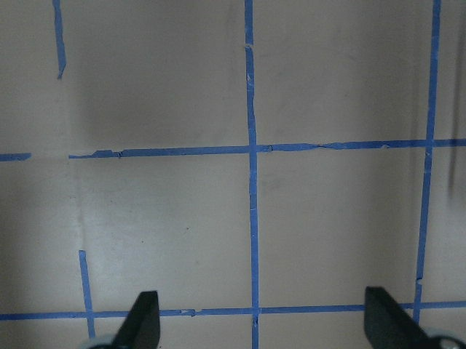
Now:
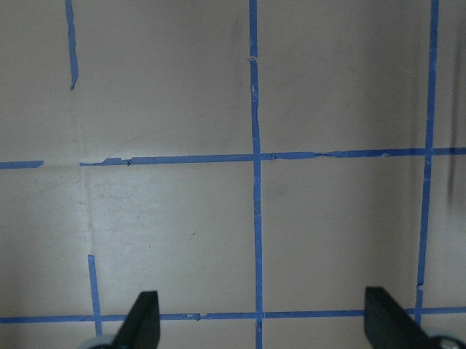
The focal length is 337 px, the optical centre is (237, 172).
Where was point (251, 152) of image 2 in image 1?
[247, 144]
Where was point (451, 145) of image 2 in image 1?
[453, 137]
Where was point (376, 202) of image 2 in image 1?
[375, 195]
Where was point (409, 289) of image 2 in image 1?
[408, 283]
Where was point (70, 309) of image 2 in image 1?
[61, 305]
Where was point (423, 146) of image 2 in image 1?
[424, 137]
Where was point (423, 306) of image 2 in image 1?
[422, 300]
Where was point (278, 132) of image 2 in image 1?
[275, 123]
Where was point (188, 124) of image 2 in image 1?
[182, 115]
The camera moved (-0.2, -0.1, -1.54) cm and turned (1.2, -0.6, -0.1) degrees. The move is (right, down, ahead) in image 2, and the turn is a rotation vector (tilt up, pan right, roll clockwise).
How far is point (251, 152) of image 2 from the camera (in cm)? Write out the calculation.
Same point in image 1: (247, 144)
Lens distortion: small
With the camera's turn undone = (247, 144) rotated by (-1.2, 0.6, 0.1) degrees = (251, 151)
Parallax in y = 151 - 152 = -1 px, too small to triangulate
Estimated depth ≈ 47.3 cm
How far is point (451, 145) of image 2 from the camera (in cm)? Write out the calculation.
Same point in image 1: (453, 137)
Lens distortion: small
With the camera's turn undone = (453, 137) rotated by (-1.2, 0.6, 0.1) degrees = (458, 144)
Parallax in x = 458 - 451 = 7 px, too small to triangulate
Estimated depth ≈ 46.8 cm
